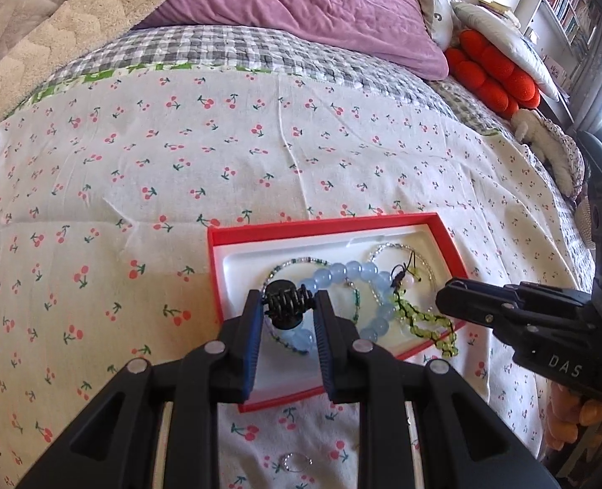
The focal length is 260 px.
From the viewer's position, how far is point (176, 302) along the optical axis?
0.15 m

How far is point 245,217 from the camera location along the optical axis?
19.7 centimetres

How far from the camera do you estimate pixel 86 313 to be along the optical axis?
0.12m

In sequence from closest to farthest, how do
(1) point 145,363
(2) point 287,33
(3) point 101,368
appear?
(1) point 145,363 → (3) point 101,368 → (2) point 287,33

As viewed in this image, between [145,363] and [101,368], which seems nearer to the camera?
[145,363]

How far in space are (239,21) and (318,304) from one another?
0.51 meters

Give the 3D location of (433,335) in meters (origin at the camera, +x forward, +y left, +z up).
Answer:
(0.133, -0.079, -0.054)

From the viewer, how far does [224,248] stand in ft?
0.45

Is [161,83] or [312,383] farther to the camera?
[161,83]

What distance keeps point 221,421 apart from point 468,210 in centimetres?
36.1

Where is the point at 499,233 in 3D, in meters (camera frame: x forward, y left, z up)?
(0.307, -0.303, 0.013)

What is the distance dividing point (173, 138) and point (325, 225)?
0.17 meters

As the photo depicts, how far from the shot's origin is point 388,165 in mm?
267

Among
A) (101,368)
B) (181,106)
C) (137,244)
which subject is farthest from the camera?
(181,106)

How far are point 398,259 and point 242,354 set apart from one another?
0.14m

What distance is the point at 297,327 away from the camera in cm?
13.1

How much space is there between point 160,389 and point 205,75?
0.29 metres

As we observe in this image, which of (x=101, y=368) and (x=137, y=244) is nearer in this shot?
(x=101, y=368)

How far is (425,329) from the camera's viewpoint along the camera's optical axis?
136mm

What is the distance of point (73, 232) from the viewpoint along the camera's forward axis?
140mm

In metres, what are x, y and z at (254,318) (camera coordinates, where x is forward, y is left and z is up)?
(0.097, 0.018, -0.029)

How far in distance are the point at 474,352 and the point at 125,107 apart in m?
0.42

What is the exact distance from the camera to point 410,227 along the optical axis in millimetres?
193
